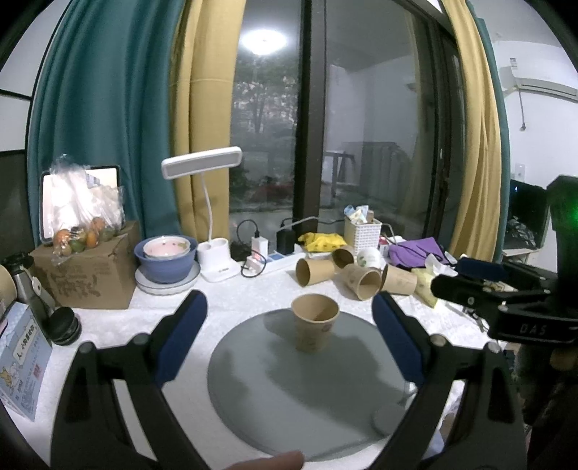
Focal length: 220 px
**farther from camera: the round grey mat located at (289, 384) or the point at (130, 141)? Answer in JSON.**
{"answer": "point at (130, 141)"}

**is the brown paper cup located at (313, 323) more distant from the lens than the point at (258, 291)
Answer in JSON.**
{"answer": false}

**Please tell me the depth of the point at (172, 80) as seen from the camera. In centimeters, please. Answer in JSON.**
{"answer_cm": 36.2}

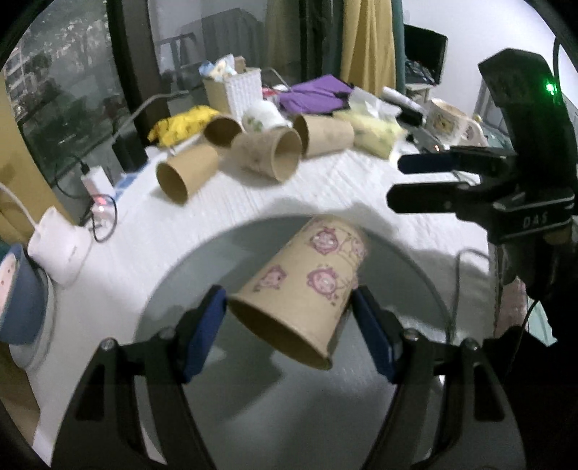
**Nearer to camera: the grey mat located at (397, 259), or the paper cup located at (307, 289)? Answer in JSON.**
{"answer": "paper cup"}

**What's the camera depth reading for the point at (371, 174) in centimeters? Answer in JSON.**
{"answer_cm": 30.4}

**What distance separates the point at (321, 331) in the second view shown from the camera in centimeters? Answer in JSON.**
{"answer_cm": 9.0}

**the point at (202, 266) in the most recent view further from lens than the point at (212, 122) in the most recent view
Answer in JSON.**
{"answer": false}

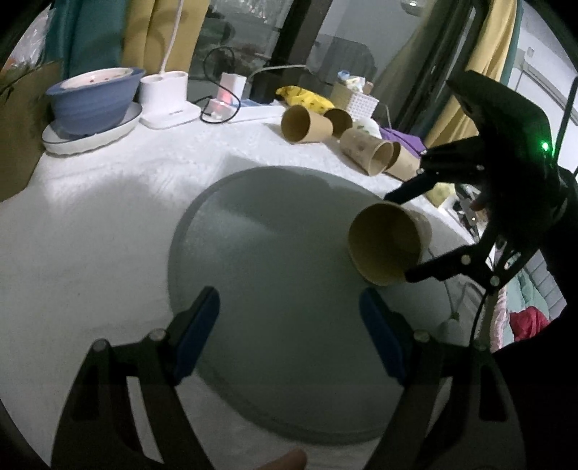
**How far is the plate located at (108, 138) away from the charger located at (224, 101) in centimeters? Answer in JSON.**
{"answer_cm": 22.3}

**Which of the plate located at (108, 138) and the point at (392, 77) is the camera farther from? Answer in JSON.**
{"answer": "point at (392, 77)"}

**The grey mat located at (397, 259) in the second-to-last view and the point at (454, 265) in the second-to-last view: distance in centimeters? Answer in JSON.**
{"answer_cm": 7.9}

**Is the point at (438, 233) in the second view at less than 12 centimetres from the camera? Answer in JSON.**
{"answer": false}

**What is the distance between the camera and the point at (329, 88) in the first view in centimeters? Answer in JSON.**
{"answer_cm": 65.1}

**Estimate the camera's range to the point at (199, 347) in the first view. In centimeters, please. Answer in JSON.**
{"answer_cm": 31.6}

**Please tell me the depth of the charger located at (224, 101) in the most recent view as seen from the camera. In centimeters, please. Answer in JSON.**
{"answer_cm": 34.5}

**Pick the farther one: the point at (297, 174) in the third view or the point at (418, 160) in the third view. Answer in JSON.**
{"answer": "point at (418, 160) in the third view"}

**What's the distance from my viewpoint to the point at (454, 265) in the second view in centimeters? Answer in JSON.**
{"answer_cm": 20.3}

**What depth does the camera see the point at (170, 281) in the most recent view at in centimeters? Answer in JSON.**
{"answer_cm": 13.3}

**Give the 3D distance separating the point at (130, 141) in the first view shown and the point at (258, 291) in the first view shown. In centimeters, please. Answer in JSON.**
{"answer_cm": 50.9}

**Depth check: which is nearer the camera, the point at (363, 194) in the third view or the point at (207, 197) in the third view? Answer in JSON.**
{"answer": "point at (207, 197) in the third view"}

